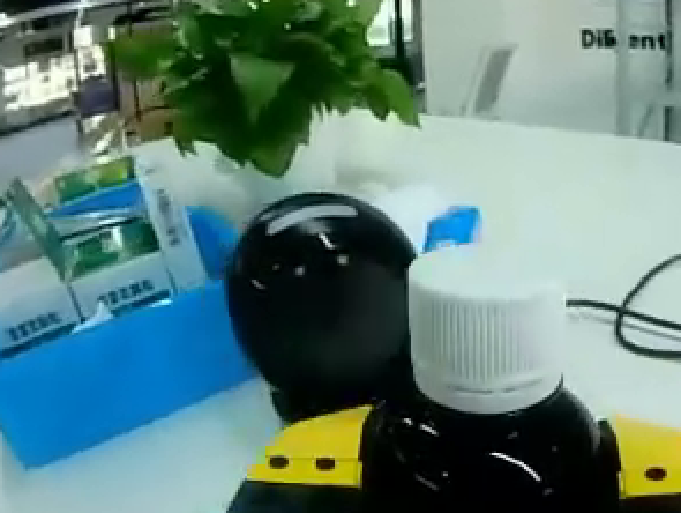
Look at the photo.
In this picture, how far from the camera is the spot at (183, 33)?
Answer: The camera is 527 mm from the spot at (183, 33).
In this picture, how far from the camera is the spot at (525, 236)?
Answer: The camera is 453 mm from the spot at (525, 236).
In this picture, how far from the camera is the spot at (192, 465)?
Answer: The camera is 261 mm from the spot at (192, 465).
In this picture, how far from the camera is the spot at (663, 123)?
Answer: The camera is 1938 mm from the spot at (663, 123).
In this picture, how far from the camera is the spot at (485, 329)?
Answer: The camera is 78 mm from the spot at (485, 329).
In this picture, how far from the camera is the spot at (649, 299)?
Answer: The camera is 313 mm from the spot at (649, 299).
